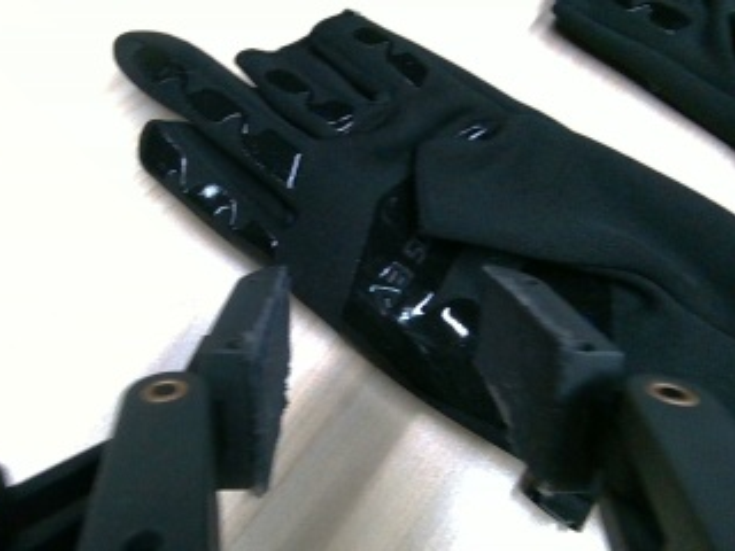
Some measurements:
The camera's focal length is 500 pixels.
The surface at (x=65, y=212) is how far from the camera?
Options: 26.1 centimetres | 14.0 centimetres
14.0 centimetres

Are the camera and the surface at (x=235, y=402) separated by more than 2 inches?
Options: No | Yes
Yes

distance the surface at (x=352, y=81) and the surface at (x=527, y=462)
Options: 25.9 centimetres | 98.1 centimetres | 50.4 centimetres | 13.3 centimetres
13.3 centimetres

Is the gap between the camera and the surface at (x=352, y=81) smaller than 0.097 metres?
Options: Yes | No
No

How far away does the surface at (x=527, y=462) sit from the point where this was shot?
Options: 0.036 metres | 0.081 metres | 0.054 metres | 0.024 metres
0.081 metres

